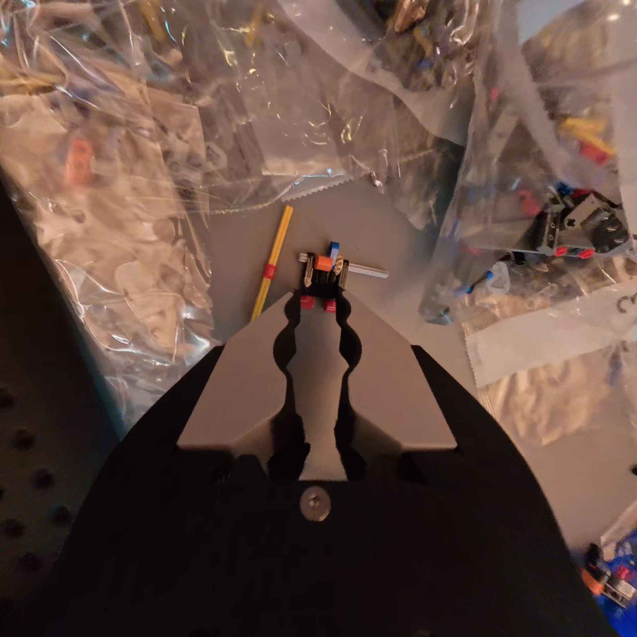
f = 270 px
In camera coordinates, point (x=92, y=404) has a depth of 14.0 cm.
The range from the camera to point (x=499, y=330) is 17.7 cm.
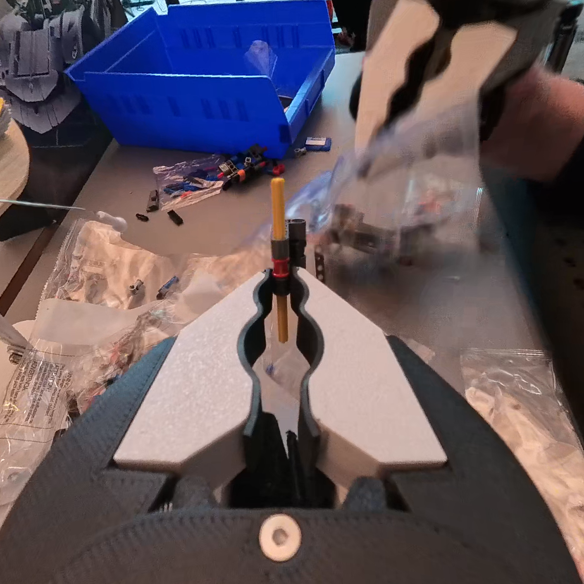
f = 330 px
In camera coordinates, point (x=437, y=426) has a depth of 6.9 cm.
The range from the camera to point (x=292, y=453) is 23.2 cm.
